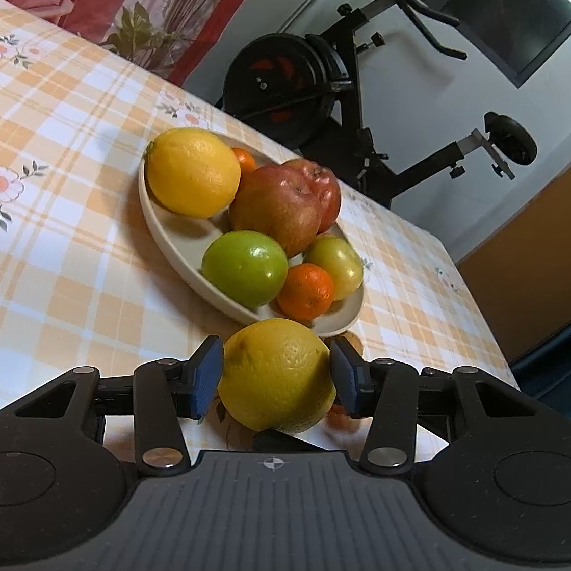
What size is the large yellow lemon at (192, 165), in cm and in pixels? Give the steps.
Actual size: about 5.6 cm
Opposite edges: (181, 214), (202, 129)
Apparent size = sqrt((202 - 181)^2 + (214 - 129)^2) = 88 px
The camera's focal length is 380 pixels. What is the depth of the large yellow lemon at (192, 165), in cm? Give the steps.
Distance = focal length * actual size / apparent size = 380 * 5.6 / 88 = 24.2 cm
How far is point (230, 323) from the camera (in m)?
0.225
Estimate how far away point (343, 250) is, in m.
0.274
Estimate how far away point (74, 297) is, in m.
0.168
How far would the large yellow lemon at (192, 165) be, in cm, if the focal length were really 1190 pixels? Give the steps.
Distance = focal length * actual size / apparent size = 1190 * 5.6 / 88 = 75.7 cm
